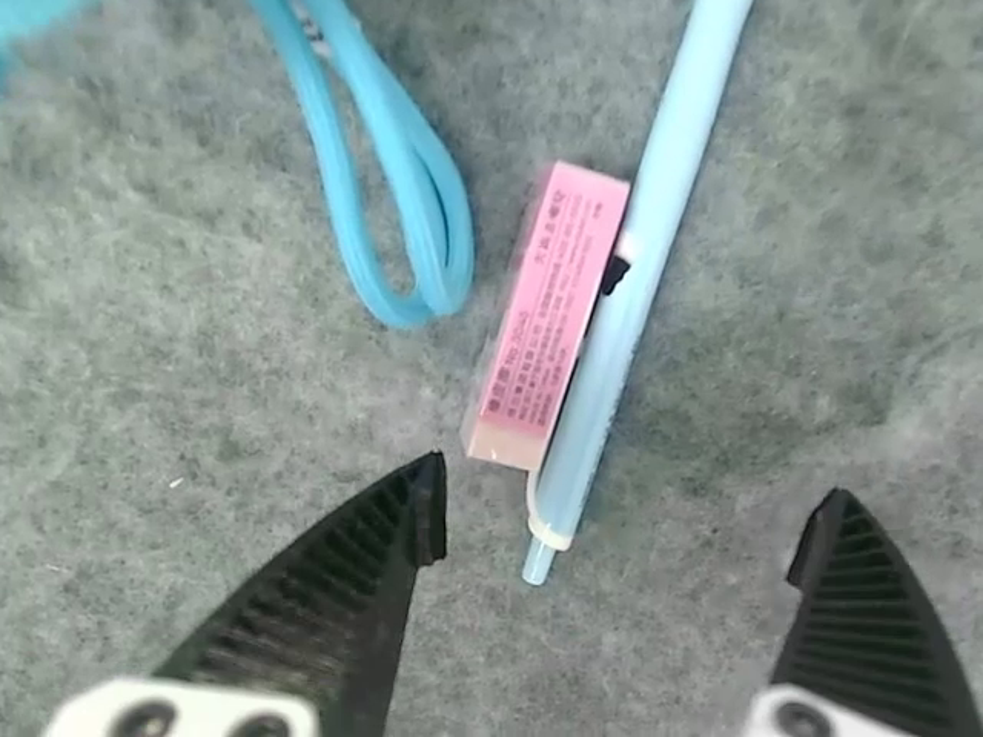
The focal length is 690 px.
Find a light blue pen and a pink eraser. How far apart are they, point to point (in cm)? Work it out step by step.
Light blue pen: pixel (558, 492), depth ≈ 14.6 cm
Pink eraser: pixel (569, 237), depth ≈ 13.2 cm
Difference in the image plane ≈ 5.1 cm
Depth difference = 14.6 - 13.2 = 1.4 cm
Distance = √(difference in the image plane² + depth difference²) = √(5.1² + 1.4²) = 5.3 cm
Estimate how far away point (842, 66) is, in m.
0.143
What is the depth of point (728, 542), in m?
0.161
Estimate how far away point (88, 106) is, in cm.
13.4
